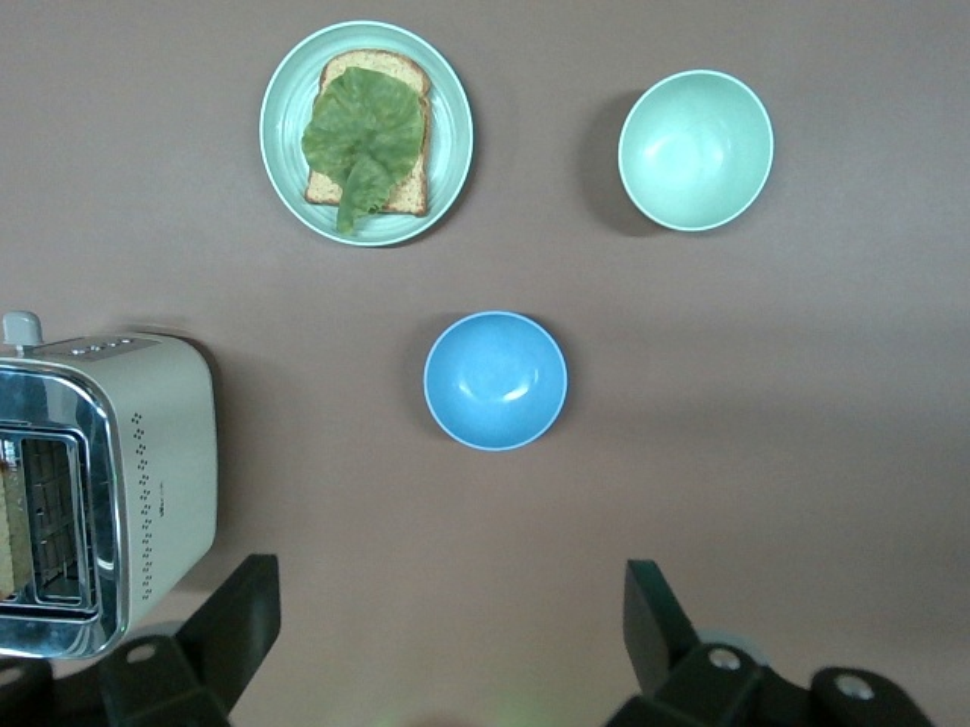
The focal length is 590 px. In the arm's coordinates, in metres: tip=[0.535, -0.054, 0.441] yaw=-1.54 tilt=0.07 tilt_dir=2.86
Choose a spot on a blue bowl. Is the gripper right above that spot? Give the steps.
Blue bowl: pixel (496, 382)
Spot straight below the gripper: (489, 364)
Offset right in the image ≈ 0.006 m
Offset up in the image ≈ -0.019 m
Image right, in the arm's axes = (cos(yaw), sin(yaw)) = (cos(-1.54), sin(-1.54)) = (0.031, -1.000)
Image up, in the arm's axes = (-sin(yaw), cos(yaw)) = (1.000, 0.031)
Move = offset right · image right + offset up · image up = 0.006 · (0.031, -1.000) + (-0.019) · (1.000, 0.031) = (-0.019, -0.007) m
Goal = tip + move = (0.535, -0.054) + (-0.019, -0.007) = (0.516, -0.061) m
Length of the move = √((-0.019)² + (-0.007)²) = 0.02025 m
Lined up (within 0.02 m)? 0.02025 ≥ 0.02, so no
